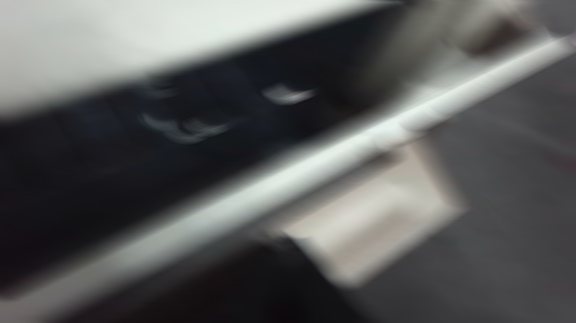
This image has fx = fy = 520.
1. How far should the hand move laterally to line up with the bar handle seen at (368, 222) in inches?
1.1 in to the right
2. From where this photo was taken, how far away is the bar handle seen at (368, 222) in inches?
7.4 in
